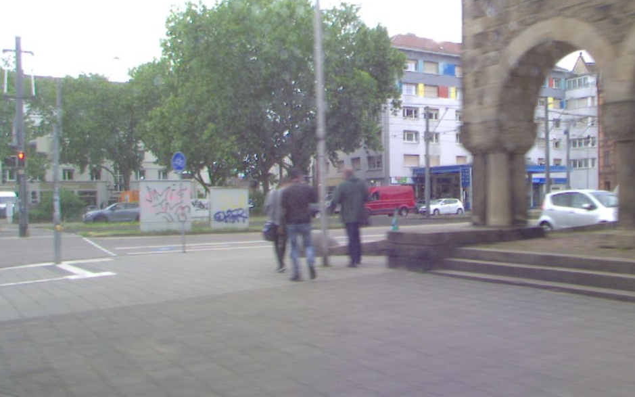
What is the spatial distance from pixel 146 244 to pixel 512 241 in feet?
50.6

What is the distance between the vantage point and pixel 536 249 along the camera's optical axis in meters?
10.2

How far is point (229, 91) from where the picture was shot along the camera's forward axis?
5573 cm

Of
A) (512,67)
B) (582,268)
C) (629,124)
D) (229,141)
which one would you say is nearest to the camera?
(582,268)

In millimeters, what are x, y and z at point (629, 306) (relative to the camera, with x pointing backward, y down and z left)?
(-7235, 1182, -3557)

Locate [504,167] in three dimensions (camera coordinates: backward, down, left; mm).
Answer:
(-11794, -539, -3393)

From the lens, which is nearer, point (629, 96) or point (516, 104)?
point (629, 96)

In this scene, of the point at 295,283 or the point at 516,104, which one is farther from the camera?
the point at 516,104

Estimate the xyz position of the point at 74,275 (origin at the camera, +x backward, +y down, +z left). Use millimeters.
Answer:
(-14161, 1535, 4939)

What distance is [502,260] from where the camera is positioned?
1004cm

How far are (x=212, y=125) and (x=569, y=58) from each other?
152ft

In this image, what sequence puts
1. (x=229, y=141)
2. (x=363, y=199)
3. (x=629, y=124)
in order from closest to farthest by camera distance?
1. (x=629, y=124)
2. (x=363, y=199)
3. (x=229, y=141)

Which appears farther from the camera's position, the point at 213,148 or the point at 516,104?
the point at 213,148

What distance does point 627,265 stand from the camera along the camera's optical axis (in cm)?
804

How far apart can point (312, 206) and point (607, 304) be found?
15.7ft

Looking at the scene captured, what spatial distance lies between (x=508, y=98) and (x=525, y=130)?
715 mm

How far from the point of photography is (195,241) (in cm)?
2477

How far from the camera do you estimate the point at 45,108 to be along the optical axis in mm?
81944

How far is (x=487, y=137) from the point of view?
11824 millimetres

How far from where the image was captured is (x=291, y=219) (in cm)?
1062

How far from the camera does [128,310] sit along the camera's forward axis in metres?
8.69

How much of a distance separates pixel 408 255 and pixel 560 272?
3.10 m

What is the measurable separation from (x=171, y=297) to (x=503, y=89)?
21.4ft
